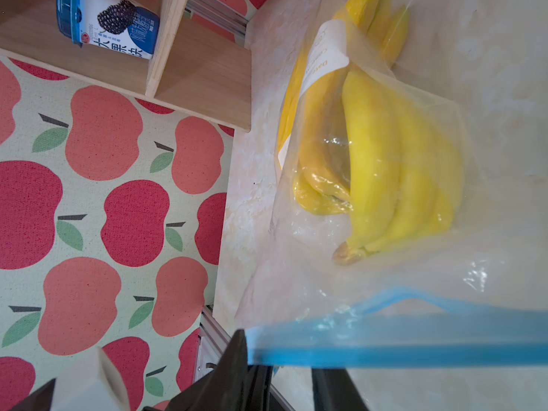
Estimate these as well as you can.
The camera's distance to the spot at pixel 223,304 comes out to 57.1cm.
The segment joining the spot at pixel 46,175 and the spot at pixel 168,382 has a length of 53.4cm.
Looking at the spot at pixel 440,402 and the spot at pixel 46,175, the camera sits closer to the spot at pixel 440,402.
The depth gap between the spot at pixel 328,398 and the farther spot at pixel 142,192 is 52.5cm.
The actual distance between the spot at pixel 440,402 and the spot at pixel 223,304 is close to 44.6cm.
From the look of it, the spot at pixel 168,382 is 64.7cm from the camera.
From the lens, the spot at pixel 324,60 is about 18.4cm away.
